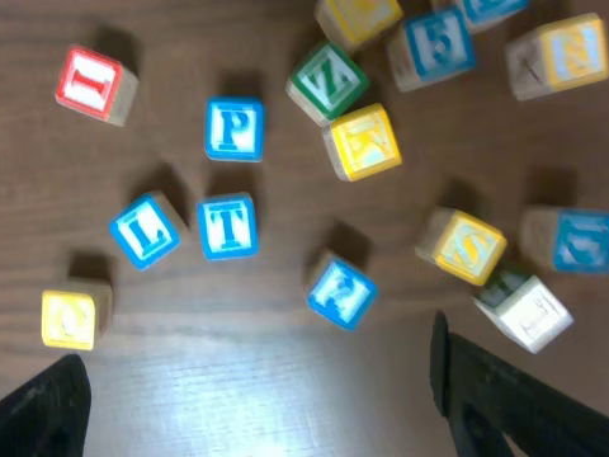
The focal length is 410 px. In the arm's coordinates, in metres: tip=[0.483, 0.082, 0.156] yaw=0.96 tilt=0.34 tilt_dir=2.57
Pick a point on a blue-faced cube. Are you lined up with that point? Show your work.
Blue-faced cube: pixel (229, 226)
Spot straight below the gripper: (254, 259)
Error right in the image ≈ -0.014 m
Error up in the image ≈ 0.023 m
Image right, in the arm's axes = (cos(yaw), sin(yaw)) = (cos(0.96), sin(0.96)) = (0.574, 0.819)
Image up, in the arm's axes = (-sin(yaw), cos(yaw)) = (-0.819, 0.574)
Move = error right · image right + error up · image up = -0.014 · (0.574, 0.819) + 0.023 · (-0.819, 0.574) = (-0.027, 0.002) m
Goal = tip + move = (0.483, 0.082) + (-0.027, 0.002) = (0.456, 0.084) m
Length of the move = √((-0.027)² + 0.002²) = 0.027 m
Lined up (within 0.02 m)? 0.027 ≥ 0.02, so no
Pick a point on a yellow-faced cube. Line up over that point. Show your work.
Yellow-faced cube: pixel (462, 243)
Spot straight below the gripper: (254, 259)
Error right in the image ≈ 0.114 m
Error up in the image ≈ 0.015 m
Image right, in the arm's axes = (cos(yaw), sin(yaw)) = (cos(0.96), sin(0.96)) = (0.574, 0.819)
Image up, in the arm's axes = (-sin(yaw), cos(yaw)) = (-0.819, 0.574)
Move = error right · image right + error up · image up = 0.114 · (0.574, 0.819) + 0.015 · (-0.819, 0.574) = (0.053, 0.102) m
Goal = tip + move = (0.483, 0.082) + (0.053, 0.102) = (0.536, 0.184) m
Length of the move = √(0.053² + 0.102²) = 0.115 m
Lined up already (within 0.02 m)? 0.115 ≥ 0.02, so no
